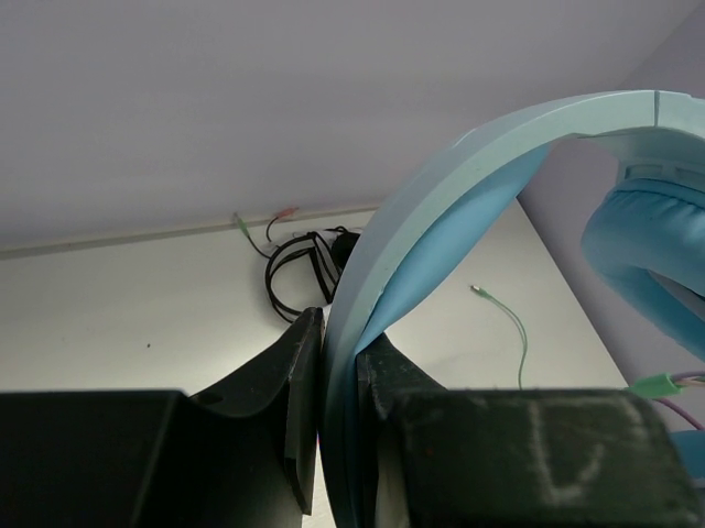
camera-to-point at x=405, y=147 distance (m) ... 0.713
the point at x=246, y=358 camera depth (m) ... 0.615
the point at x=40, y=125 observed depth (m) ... 0.447
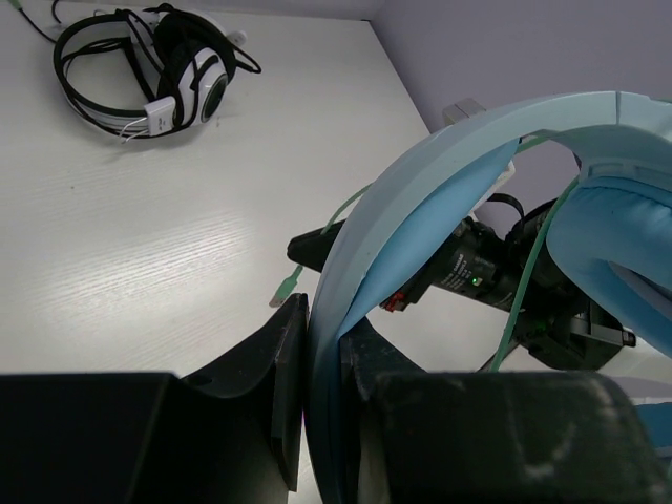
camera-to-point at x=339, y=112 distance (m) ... 0.703
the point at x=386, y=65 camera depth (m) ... 0.837
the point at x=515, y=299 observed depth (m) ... 0.325
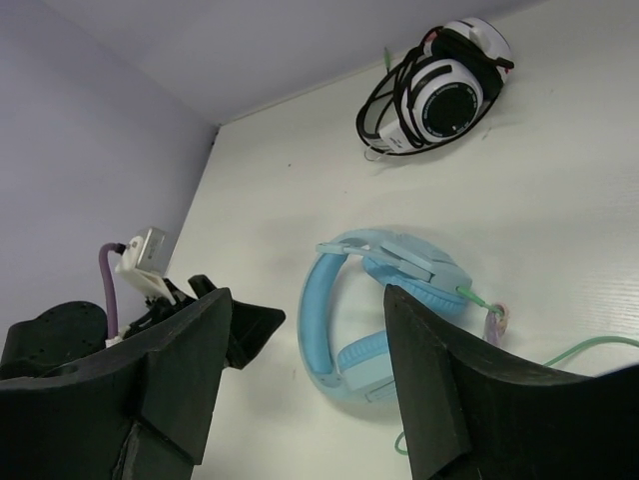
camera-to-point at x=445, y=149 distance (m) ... 0.498
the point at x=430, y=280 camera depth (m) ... 0.359
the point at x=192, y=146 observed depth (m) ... 0.959
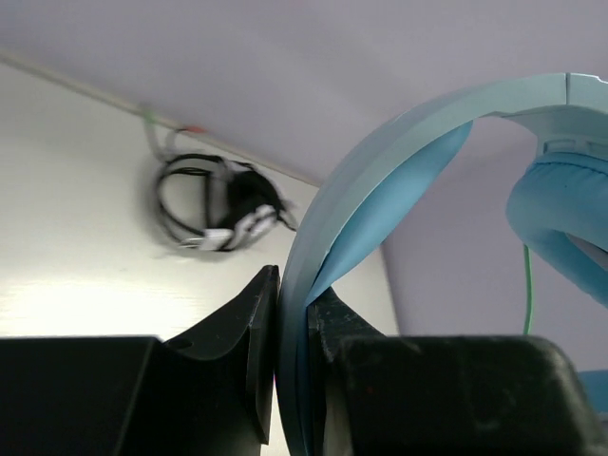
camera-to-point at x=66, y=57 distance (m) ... 0.464
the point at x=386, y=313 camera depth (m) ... 0.879
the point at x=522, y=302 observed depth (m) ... 0.744
